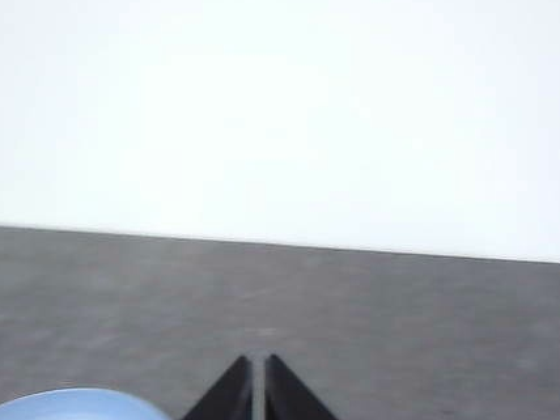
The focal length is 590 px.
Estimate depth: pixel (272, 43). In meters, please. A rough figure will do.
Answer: 0.70
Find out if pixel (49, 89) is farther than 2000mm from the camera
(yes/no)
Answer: No.
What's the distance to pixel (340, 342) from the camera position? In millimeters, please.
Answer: 602
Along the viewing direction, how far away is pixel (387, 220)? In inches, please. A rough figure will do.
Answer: 30
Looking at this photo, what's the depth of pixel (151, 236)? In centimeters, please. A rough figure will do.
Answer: 80
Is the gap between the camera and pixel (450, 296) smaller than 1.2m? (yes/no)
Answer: Yes.
